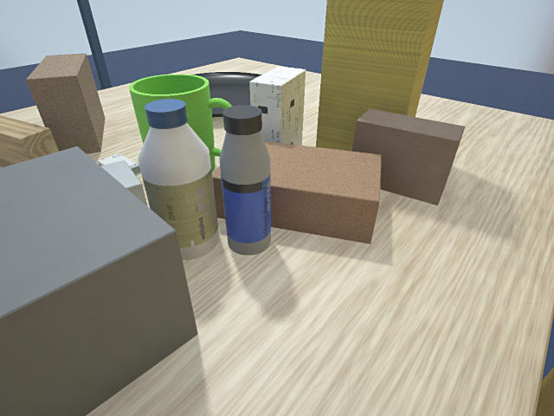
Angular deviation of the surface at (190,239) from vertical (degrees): 0°
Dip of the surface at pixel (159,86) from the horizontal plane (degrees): 90°
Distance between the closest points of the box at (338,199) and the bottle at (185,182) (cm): 1.2cm
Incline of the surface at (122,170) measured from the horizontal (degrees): 0°
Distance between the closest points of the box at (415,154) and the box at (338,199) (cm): 1.1cm
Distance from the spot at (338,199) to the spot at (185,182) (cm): 13.6cm
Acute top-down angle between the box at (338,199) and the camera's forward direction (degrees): 75°
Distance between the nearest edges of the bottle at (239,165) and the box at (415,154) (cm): 14.4cm
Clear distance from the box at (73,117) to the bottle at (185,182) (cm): 22.8cm
